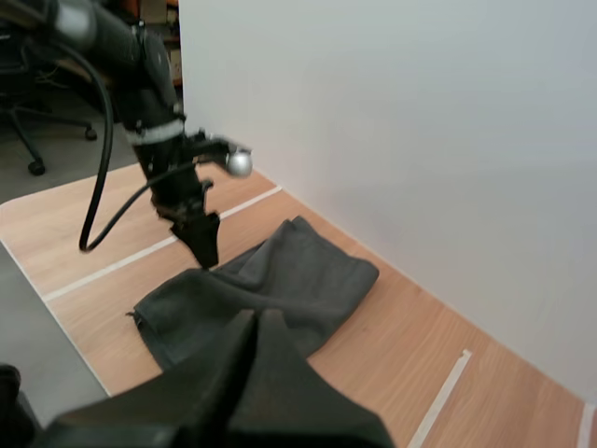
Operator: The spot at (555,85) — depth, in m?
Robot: About 0.385 m.
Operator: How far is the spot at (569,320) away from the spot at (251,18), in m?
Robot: About 0.673 m.
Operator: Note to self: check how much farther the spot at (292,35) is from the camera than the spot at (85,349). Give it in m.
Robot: About 0.156 m.
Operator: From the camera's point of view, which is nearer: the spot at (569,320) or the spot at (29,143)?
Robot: The spot at (569,320).
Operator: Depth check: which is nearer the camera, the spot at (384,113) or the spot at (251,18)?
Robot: The spot at (384,113).
